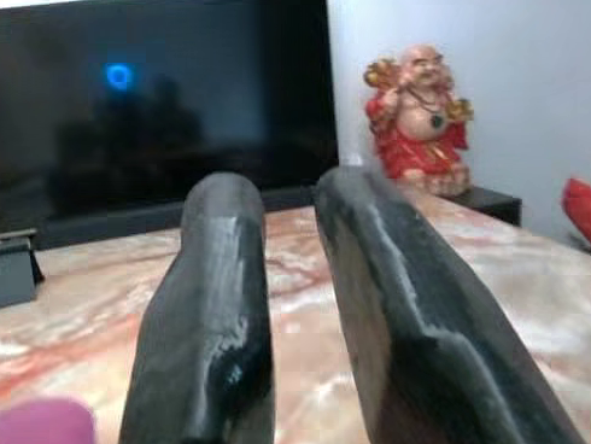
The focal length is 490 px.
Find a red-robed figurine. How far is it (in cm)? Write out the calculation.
Position in the image: (417, 117)
Edges: (374, 136), (472, 111)
Span in pixels = √((472 − 374)² + (136 − 111)²) = 101 px
Actual span ≈ 30.5 cm
Depth = focal length × actual span ÷ span in pixels = 490 × 30.5 ÷ 101 = 148.0 cm
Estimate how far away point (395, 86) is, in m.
1.400
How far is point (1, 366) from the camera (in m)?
0.462
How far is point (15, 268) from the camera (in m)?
0.618
